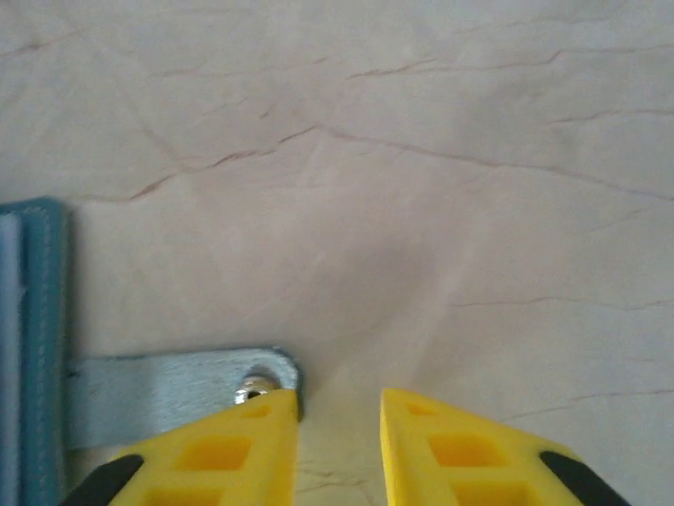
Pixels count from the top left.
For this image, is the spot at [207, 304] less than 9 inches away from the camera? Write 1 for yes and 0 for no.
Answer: 1
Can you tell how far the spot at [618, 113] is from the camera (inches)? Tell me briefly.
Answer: 3.8 inches, roughly.
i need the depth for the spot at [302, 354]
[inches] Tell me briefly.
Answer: That's 3.9 inches.
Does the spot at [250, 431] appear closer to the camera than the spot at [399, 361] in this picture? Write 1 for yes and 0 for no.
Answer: 1
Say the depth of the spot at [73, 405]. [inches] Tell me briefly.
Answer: Its depth is about 4.1 inches.
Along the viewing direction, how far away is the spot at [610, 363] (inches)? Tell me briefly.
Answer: Close to 3.7 inches.
